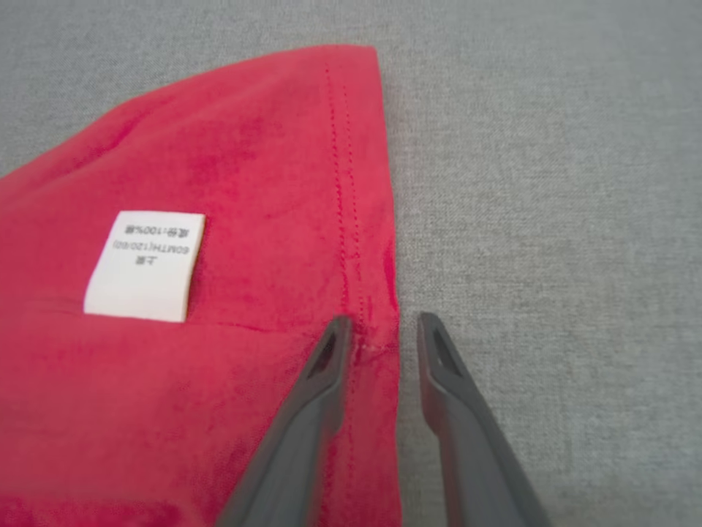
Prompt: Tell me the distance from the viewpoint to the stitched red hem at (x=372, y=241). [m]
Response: Estimated at 0.105 metres.

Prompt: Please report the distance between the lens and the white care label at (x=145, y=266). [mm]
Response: Somewhere near 106 millimetres.

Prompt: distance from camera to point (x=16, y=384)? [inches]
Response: Maybe 4.1 inches.

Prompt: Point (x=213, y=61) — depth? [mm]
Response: Point (x=213, y=61) sits about 152 millimetres away.

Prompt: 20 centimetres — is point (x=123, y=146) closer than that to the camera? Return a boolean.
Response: true

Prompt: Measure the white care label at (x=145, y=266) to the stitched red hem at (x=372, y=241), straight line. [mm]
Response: Close to 65 millimetres.

